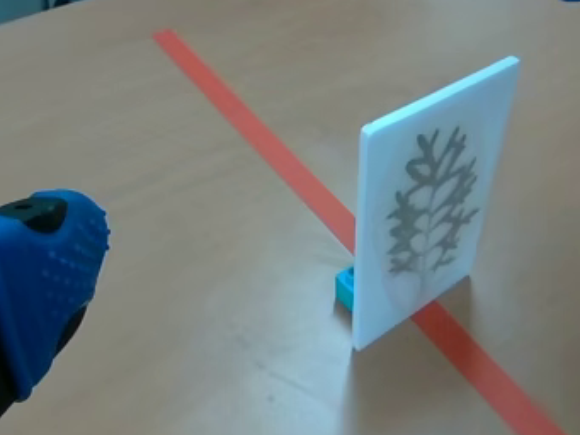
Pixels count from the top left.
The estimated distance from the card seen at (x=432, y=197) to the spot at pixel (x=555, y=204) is 164 mm.
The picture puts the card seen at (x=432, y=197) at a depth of 317 mm.
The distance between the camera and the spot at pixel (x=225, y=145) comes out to 493 mm.
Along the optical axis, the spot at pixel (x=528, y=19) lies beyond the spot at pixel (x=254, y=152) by 114 mm.
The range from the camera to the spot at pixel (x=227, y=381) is 362 mm.
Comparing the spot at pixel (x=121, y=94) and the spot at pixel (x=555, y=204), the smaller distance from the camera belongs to the spot at pixel (x=555, y=204).
